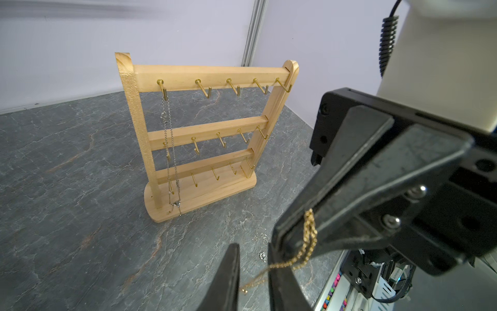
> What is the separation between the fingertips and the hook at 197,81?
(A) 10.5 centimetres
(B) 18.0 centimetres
(B)
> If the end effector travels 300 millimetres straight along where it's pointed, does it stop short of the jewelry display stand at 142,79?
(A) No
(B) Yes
(A)
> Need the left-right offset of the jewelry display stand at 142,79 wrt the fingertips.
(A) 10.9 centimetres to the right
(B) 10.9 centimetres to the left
(B)
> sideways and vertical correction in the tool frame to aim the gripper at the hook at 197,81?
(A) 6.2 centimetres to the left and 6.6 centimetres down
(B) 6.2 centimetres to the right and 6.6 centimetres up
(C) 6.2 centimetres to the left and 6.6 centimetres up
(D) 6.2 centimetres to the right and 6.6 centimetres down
(C)
